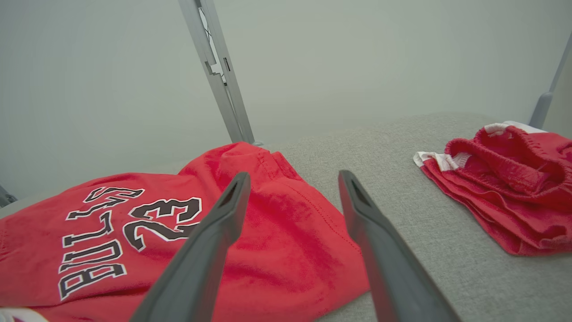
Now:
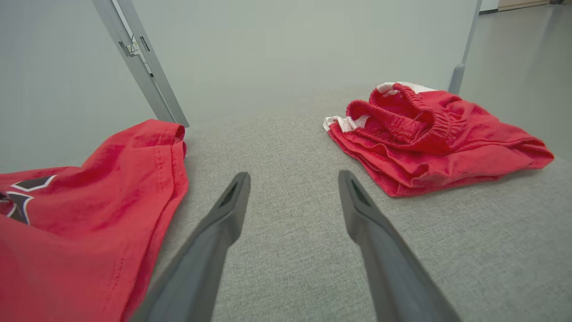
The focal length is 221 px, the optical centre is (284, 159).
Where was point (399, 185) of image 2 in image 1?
[522, 242]
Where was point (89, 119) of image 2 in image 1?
[169, 127]
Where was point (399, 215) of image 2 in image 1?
[522, 277]
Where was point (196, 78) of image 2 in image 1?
[266, 96]
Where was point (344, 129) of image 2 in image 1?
[443, 168]
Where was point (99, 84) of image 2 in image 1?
[183, 97]
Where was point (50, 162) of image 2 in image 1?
[131, 162]
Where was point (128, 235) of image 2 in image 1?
[238, 257]
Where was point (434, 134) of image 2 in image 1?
[565, 190]
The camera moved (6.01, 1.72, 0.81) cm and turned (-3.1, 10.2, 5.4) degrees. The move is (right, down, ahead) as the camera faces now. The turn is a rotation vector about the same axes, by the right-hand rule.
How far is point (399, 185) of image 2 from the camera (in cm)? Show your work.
Same point in image 1: (522, 242)
Lens distortion: too large to triangulate
Depth ≈ 18.7 cm
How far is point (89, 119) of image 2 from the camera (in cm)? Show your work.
Same point in image 1: (169, 127)
Lens distortion: too large to triangulate
Depth ≈ 60.0 cm
